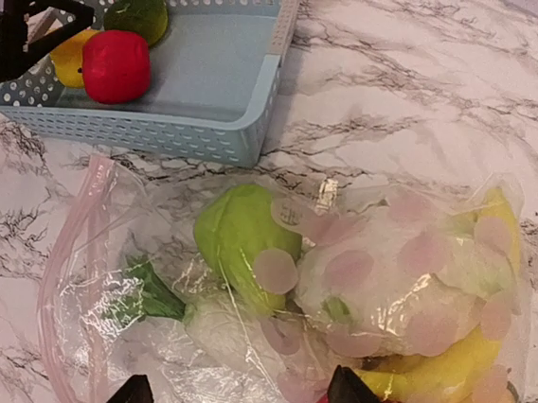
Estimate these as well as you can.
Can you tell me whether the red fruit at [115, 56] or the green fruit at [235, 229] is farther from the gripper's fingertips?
the red fruit
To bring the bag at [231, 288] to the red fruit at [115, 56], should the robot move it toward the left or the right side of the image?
left
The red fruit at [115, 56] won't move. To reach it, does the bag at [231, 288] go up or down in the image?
up
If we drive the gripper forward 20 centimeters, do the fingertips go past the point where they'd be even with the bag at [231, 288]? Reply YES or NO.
YES
